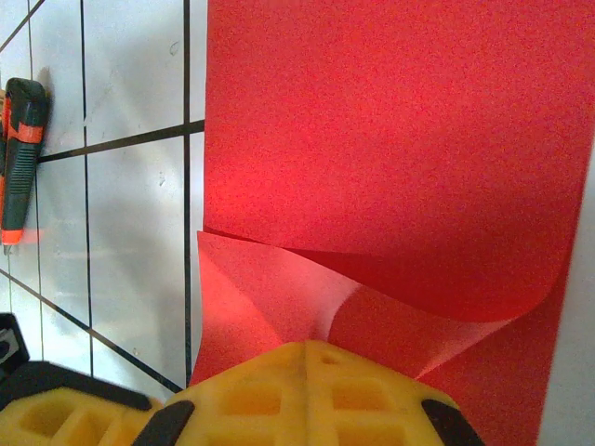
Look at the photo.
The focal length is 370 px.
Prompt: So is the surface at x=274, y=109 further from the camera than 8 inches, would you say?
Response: no

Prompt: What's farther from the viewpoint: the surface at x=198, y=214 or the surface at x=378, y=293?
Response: surface at x=198, y=214

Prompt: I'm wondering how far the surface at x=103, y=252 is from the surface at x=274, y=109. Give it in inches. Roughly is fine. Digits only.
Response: 5

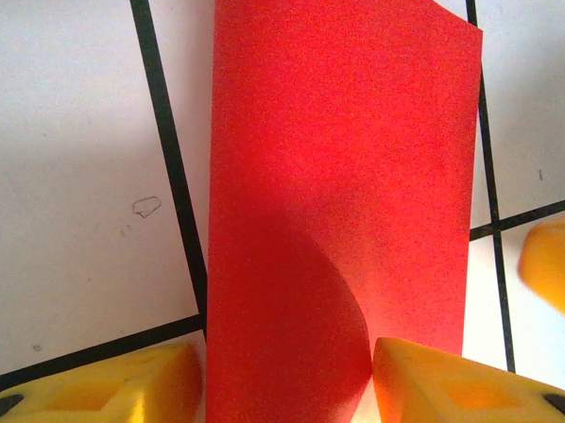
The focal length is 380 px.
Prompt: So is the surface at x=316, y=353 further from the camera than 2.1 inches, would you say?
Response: yes

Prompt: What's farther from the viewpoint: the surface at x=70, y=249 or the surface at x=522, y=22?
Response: surface at x=522, y=22

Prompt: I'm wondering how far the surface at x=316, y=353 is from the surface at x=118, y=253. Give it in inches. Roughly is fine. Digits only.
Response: 2

